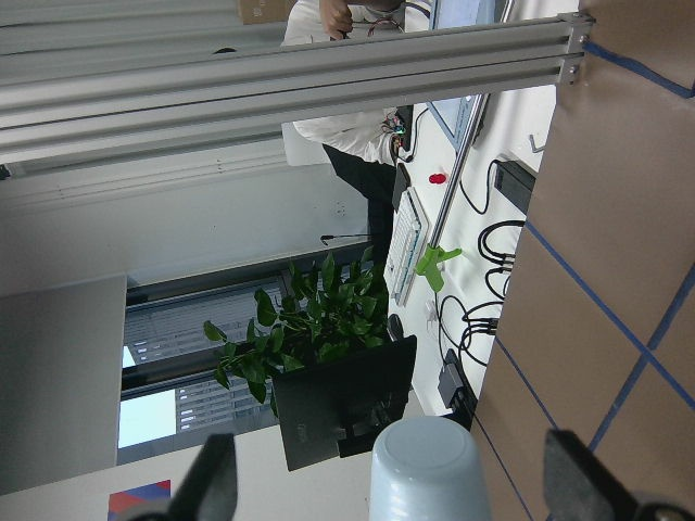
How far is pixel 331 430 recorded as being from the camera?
3.973 ft

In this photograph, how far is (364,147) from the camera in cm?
173.9

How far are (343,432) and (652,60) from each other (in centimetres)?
103.9

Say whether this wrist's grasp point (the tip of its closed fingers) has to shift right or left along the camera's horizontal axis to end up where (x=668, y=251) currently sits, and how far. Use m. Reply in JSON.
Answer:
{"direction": "right", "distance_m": 0.286}

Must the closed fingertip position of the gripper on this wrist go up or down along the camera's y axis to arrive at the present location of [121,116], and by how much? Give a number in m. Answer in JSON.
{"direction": "up", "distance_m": 0.180}

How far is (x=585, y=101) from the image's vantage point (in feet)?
1.749

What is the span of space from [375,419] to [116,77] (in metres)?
1.016

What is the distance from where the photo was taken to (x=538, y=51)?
1.632 feet

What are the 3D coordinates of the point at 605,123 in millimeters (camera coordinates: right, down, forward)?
(260, -140, 513)

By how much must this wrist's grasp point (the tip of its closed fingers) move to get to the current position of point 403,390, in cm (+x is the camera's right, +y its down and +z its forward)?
(11.4, 24.7, 102.5)

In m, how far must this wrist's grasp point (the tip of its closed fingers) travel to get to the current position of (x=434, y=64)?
0.404

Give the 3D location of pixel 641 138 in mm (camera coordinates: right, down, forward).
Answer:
(274, -115, 474)

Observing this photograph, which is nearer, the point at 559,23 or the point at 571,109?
the point at 559,23

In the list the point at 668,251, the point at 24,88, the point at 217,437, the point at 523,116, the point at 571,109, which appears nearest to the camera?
the point at 217,437

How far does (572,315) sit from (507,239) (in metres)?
0.265

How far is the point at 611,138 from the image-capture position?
20.06 inches

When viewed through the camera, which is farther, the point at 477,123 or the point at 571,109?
the point at 477,123

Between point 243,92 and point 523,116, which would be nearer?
point 243,92

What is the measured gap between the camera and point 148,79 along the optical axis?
0.422 meters

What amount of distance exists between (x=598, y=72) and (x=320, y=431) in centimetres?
96.8

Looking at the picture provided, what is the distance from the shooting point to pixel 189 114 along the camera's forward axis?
1.457 ft

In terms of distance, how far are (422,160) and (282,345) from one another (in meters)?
2.162

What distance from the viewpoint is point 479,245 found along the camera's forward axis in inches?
32.41

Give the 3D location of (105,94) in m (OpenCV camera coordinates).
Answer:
(-0.203, -0.138, 0.419)

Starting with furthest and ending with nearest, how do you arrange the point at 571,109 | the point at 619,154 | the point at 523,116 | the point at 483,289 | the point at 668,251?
the point at 483,289 → the point at 523,116 → the point at 571,109 → the point at 619,154 → the point at 668,251

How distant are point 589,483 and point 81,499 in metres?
2.978

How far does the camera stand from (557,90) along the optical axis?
0.566 metres
